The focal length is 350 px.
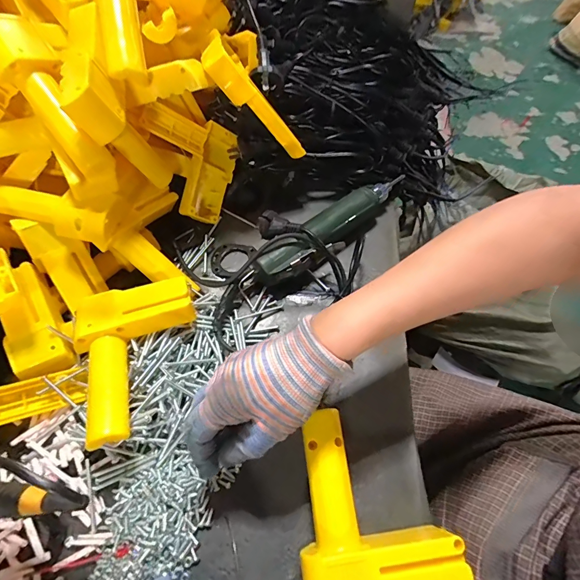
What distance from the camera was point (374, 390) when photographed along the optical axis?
0.357 meters

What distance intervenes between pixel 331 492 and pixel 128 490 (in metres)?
0.174

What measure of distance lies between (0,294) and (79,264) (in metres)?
0.072

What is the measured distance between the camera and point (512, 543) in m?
0.318

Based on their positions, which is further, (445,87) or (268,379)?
(445,87)

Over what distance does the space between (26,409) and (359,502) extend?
1.034 feet

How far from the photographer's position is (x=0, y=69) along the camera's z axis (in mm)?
295

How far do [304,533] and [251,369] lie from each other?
163 millimetres

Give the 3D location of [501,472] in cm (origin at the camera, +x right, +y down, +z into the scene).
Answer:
(22.7, 19.6, 38.0)

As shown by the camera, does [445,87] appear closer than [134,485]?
No

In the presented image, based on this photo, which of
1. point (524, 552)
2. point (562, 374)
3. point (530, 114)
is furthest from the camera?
point (530, 114)

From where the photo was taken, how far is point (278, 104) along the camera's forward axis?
0.474 m

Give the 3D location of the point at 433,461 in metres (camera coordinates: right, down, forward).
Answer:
(0.178, 0.214, 0.441)

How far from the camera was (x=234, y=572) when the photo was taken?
0.282m

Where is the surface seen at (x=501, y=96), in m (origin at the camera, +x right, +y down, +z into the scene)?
(1.180, -1.081, 1.979)

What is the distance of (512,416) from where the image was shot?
17.27 inches

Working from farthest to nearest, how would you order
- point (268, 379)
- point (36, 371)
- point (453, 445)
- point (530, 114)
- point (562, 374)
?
point (530, 114) > point (562, 374) > point (453, 445) > point (36, 371) > point (268, 379)

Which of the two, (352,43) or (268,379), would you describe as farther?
(352,43)

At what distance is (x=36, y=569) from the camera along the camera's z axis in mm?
276

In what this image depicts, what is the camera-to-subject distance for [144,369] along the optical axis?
0.332 metres

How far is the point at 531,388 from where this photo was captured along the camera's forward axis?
1.103 meters

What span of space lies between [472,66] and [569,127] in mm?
717

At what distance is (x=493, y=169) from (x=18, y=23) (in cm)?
104.0
